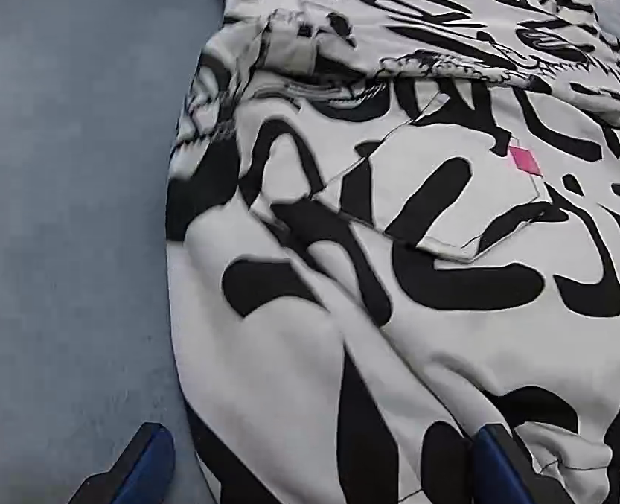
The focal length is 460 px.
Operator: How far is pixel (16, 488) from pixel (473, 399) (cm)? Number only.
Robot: 13.4
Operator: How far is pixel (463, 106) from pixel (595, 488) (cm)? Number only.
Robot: 22.0
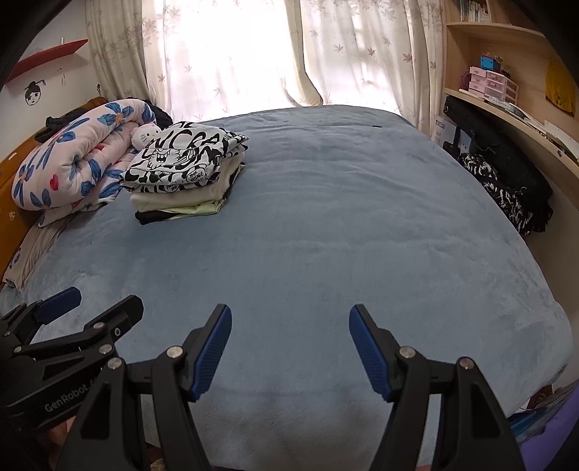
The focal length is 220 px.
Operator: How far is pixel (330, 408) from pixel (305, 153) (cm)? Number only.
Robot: 67.1
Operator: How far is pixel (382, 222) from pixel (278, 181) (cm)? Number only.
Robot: 28.9
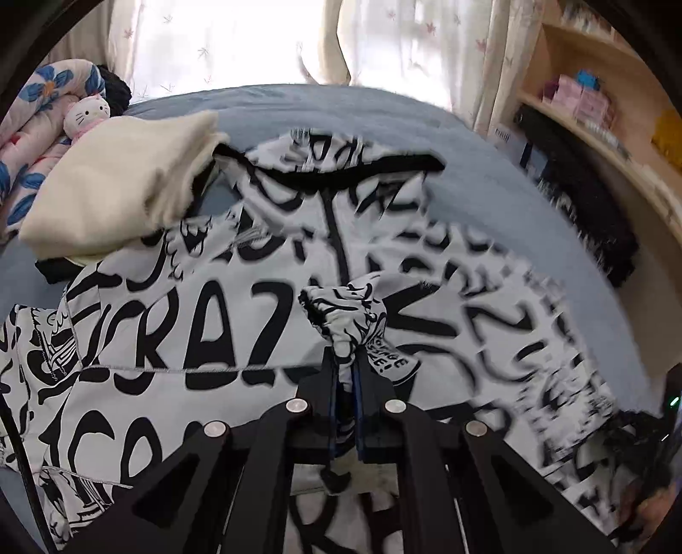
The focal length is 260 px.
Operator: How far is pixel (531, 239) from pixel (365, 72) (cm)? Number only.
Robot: 98.3
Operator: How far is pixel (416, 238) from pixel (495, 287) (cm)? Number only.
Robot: 11.5
